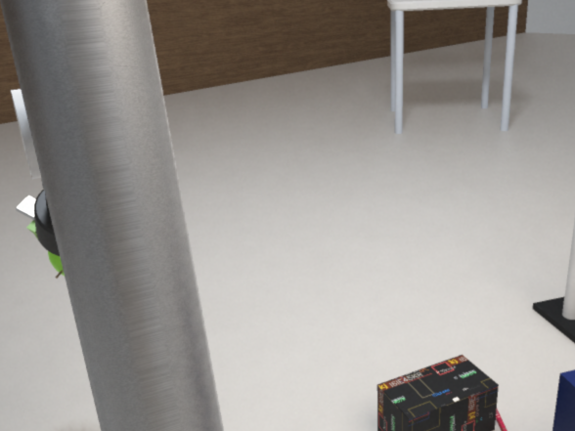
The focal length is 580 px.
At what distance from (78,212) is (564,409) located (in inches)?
20.96

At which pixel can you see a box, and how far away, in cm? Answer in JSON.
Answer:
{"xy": [437, 408], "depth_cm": 67.2}

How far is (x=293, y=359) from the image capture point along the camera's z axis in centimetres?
90.4

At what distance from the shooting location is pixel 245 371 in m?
0.883

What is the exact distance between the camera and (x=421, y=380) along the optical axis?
718 mm

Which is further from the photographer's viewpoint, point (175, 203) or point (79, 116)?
point (175, 203)

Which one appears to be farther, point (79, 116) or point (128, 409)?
point (128, 409)

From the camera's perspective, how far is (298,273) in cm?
116.4

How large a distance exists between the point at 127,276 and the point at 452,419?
22.16 inches

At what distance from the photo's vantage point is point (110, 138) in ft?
0.754

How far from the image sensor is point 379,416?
73.1 cm

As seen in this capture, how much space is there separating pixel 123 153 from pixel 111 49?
4.1cm

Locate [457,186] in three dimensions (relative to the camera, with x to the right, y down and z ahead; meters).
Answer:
(0.465, -0.080, 1.568)

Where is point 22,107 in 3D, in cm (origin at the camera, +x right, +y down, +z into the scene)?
(-20.6, -8.4, 45.5)

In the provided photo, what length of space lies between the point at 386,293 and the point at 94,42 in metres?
0.909

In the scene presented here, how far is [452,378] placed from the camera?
28.23 inches

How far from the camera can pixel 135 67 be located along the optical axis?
0.233 m
